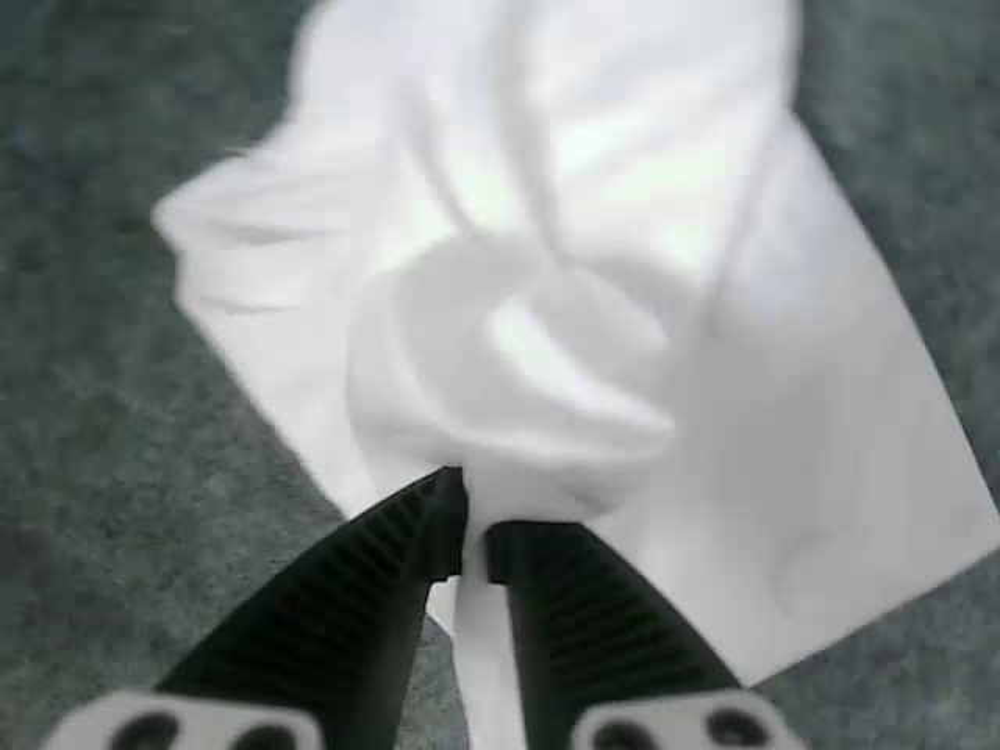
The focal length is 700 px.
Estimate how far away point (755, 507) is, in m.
0.170
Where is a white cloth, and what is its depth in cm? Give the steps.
Location: (542, 246)
Edge pixels: (287, 441), (854, 217)
Span in pixels = sqrt((854 - 287)^2 + (441 - 217)^2) = 610 px
Actual span: about 13.8 cm
Distance = focal length * actual span / span in pixels = 700 * 13.8 / 610 = 15.8 cm
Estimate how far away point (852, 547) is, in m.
0.177
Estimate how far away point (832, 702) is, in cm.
20.6
